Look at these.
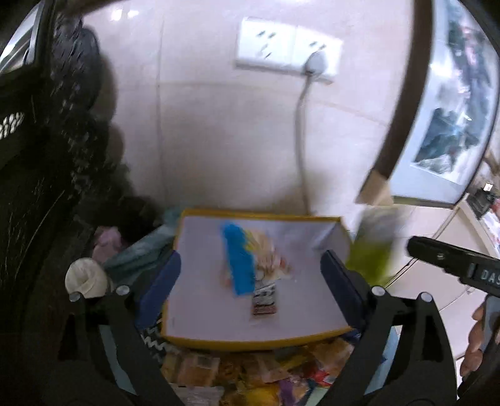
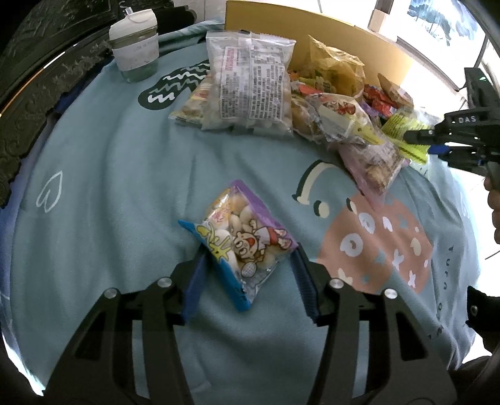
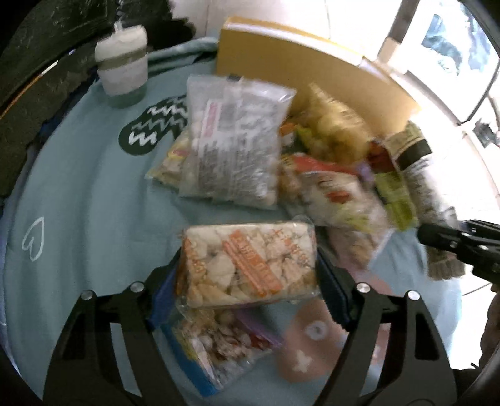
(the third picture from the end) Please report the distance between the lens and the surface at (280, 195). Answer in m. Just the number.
0.433
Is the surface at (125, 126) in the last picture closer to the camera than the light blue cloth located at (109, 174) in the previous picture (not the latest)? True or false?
False.
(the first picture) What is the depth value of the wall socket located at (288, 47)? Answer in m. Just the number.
0.230
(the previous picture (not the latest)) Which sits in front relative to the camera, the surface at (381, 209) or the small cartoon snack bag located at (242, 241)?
small cartoon snack bag located at (242, 241)
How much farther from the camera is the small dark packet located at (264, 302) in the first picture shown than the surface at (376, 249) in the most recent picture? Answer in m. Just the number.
0.168
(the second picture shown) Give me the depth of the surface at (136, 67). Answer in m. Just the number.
0.214
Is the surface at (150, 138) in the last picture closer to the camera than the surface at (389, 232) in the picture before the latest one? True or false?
False.
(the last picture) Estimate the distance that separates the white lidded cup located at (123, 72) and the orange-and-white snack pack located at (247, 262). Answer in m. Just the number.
0.277
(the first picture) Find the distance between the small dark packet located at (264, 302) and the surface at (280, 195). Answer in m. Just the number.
0.231
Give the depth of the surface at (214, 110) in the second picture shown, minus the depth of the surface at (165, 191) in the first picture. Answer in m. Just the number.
-0.252
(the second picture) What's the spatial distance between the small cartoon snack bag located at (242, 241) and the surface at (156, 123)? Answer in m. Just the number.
0.165
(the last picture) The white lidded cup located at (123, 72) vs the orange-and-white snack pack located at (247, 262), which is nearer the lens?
orange-and-white snack pack
